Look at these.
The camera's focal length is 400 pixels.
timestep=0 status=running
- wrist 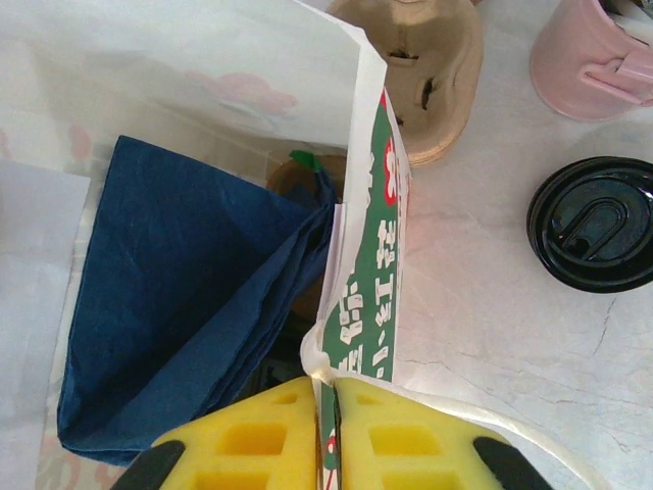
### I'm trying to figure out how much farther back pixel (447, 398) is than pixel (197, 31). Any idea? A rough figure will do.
around 0.22m

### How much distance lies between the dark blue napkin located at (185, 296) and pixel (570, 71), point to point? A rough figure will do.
around 0.26m

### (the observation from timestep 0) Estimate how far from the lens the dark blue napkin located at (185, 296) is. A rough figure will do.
around 0.19m

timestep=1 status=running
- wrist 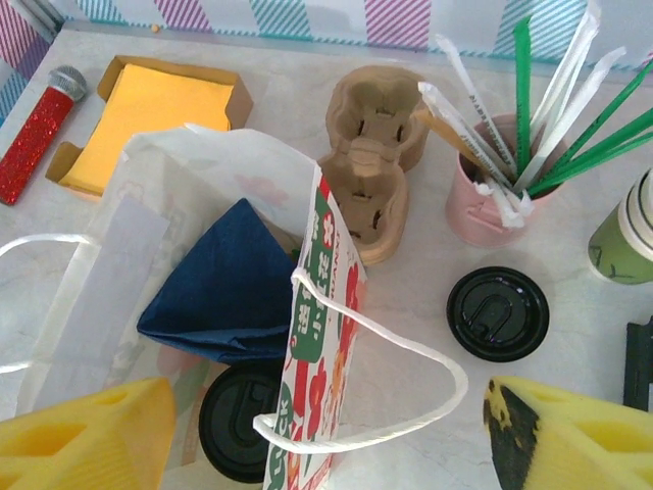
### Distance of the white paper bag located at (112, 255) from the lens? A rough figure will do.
around 0.23m

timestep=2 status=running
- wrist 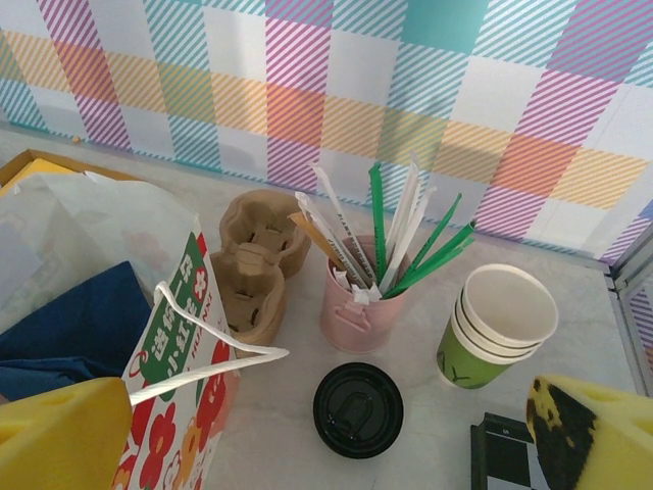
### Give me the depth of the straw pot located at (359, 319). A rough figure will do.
around 0.42m

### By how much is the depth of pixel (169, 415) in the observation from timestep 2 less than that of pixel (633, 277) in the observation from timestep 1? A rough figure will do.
0.13m

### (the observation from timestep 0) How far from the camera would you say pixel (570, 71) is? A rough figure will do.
around 0.25m

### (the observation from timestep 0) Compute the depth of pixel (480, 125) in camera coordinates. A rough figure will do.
around 0.32m

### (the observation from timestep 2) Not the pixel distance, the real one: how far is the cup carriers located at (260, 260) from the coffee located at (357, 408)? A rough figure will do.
around 0.19m

